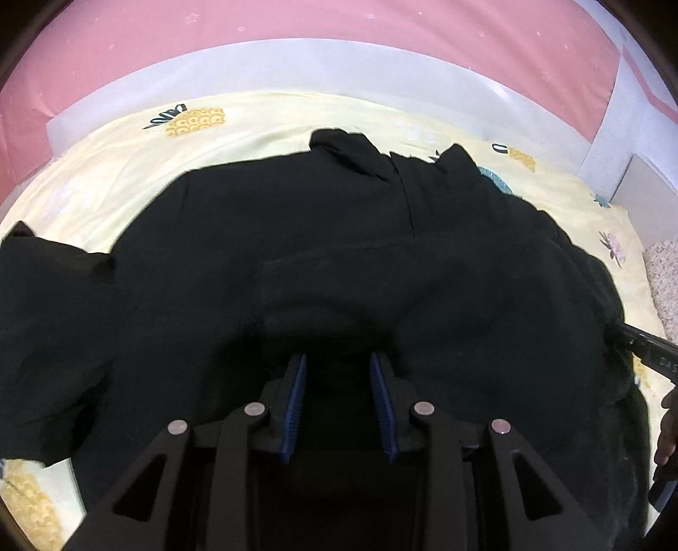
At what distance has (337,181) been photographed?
214 millimetres

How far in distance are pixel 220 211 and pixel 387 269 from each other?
0.132 meters

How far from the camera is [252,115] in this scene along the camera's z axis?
0.355 m

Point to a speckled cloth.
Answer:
(665, 280)

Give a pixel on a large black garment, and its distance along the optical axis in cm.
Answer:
(339, 237), 18.0 cm

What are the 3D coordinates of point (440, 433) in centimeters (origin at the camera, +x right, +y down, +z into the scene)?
(3.1, 4.2, 6.4)

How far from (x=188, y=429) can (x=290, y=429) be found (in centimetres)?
3.4

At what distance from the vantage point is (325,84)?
1.338ft

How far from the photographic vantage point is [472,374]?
0.469 ft

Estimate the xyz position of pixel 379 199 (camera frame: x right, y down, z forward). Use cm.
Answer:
(3.7, -7.6, 20.7)

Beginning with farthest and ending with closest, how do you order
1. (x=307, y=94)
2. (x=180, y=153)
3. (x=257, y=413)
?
1. (x=307, y=94)
2. (x=180, y=153)
3. (x=257, y=413)

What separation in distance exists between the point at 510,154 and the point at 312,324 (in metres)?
0.637

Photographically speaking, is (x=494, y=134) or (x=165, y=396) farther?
(x=494, y=134)

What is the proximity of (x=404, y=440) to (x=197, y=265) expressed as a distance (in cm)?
16.9

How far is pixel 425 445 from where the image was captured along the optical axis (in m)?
0.063

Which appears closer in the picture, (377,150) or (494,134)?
(377,150)

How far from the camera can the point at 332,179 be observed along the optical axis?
0.214 metres

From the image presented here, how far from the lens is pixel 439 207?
0.214 metres

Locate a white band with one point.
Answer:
[297, 59]

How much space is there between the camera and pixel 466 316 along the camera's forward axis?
157mm
